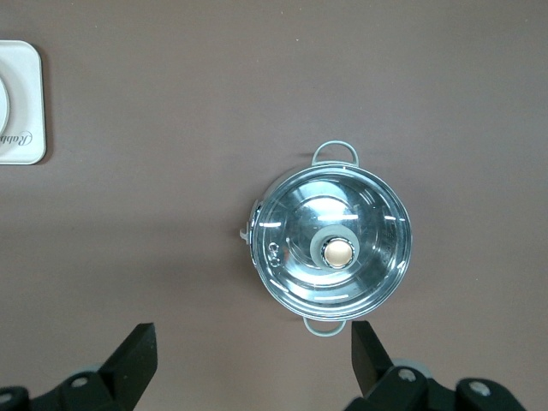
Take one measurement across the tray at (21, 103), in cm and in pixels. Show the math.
Real size ≈ 21.8 cm
Edges: (23, 41), (23, 164)
Size in the image = 164 − 41 = 123 px
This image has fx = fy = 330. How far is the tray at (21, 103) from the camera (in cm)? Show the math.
Distance from the camera = focal length × real size ÷ size in the image = 330 × 21.8 ÷ 123 = 58.5 cm
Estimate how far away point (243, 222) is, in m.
0.621
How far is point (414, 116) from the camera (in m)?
0.602
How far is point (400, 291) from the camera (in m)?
0.632
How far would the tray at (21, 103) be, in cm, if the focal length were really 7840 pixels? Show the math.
Distance from the camera = focal length × real size ÷ size in the image = 7840 × 21.8 ÷ 123 = 1389.5 cm
